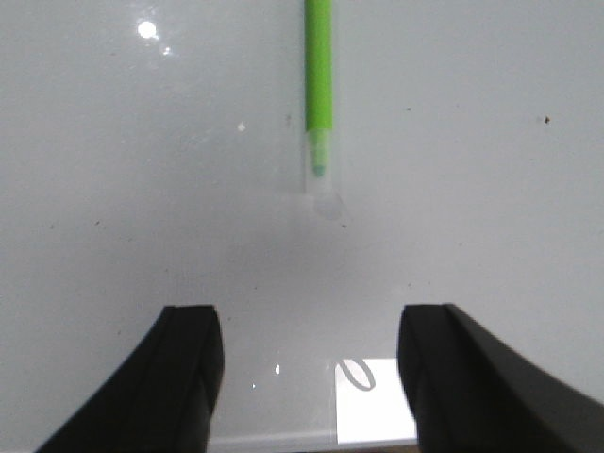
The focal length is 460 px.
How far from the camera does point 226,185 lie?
27.0 centimetres

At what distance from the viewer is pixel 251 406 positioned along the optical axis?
252mm

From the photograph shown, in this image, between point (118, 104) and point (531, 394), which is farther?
point (118, 104)

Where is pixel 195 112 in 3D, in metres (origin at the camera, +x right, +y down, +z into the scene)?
(-0.061, -0.061, 0.276)

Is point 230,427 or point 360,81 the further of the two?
point 360,81

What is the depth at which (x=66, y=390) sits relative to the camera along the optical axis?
25.2 centimetres

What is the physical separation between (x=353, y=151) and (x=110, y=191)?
14.2cm

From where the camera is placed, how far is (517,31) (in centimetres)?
28.9

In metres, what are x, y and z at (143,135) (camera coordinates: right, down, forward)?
(-0.091, -0.047, 0.274)

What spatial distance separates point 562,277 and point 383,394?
4.74 inches

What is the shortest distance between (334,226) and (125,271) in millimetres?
120

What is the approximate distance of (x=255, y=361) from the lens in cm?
25.5

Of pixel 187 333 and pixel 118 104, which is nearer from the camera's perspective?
pixel 187 333

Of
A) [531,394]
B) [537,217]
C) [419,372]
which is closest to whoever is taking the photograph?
[531,394]

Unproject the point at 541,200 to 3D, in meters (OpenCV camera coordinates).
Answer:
(0.141, -0.009, 0.272)

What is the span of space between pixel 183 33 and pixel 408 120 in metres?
0.146

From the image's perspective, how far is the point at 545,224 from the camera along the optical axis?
269 mm

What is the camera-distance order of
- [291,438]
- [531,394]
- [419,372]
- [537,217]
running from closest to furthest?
[531,394], [419,372], [291,438], [537,217]

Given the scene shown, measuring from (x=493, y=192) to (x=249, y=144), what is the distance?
0.475ft

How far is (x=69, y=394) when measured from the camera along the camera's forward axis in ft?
0.826

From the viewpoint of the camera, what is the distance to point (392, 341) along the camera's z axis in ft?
0.845

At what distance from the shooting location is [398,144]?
0.276m

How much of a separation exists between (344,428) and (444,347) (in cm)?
17.6
